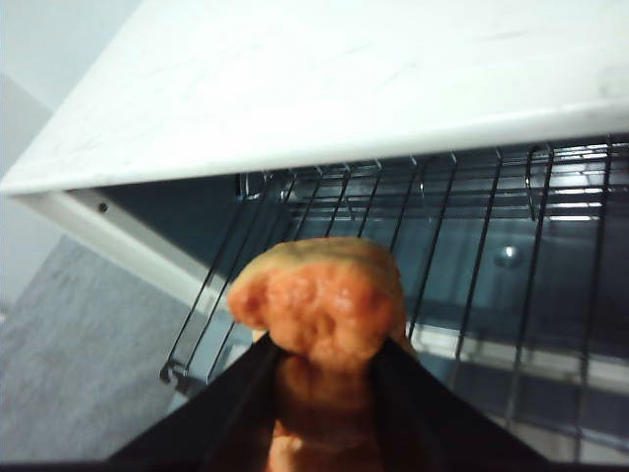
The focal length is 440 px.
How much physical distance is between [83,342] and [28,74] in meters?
0.794

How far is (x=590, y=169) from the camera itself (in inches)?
10.01

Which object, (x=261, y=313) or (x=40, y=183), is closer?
(x=261, y=313)

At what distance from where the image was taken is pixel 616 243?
0.228m

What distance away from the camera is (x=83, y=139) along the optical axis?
20.0 cm

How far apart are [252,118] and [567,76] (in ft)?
0.254

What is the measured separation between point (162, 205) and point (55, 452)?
29.8cm

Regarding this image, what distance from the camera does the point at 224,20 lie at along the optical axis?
0.180 metres

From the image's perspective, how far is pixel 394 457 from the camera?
0.305 ft

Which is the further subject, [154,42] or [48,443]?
[48,443]

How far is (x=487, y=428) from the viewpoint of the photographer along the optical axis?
0.074 m

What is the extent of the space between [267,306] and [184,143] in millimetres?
65

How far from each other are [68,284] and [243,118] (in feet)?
1.903

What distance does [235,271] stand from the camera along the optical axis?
33.1cm

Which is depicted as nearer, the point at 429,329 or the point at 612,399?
the point at 612,399

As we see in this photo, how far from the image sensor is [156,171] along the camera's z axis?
0.472 ft

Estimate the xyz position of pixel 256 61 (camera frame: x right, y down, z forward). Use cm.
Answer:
(-1.8, -5.4, 14.0)

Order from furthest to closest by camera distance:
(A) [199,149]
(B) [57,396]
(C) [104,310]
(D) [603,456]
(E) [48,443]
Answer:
1. (C) [104,310]
2. (B) [57,396]
3. (E) [48,443]
4. (D) [603,456]
5. (A) [199,149]

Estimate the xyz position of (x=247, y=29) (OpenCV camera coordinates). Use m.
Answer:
(-0.024, -0.074, 0.160)

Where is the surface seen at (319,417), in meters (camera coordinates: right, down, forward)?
(0.001, 0.040, 0.098)

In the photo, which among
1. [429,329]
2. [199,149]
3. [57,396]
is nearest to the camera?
[199,149]

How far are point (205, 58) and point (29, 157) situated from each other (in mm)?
131

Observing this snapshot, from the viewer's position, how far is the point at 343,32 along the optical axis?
11.7cm
